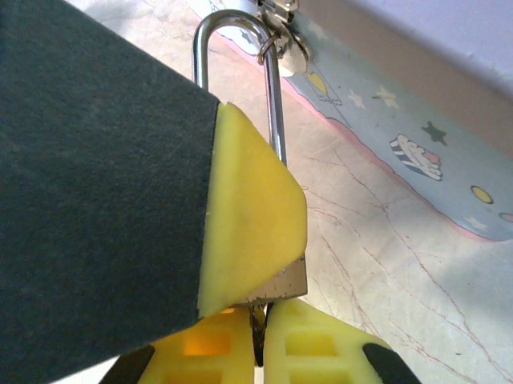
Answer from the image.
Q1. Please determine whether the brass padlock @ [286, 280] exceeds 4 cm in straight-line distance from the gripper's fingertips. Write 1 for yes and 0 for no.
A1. 0

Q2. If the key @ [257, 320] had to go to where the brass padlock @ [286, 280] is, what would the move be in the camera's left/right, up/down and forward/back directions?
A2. right 0.7 cm; up 0.9 cm; forward 0.4 cm

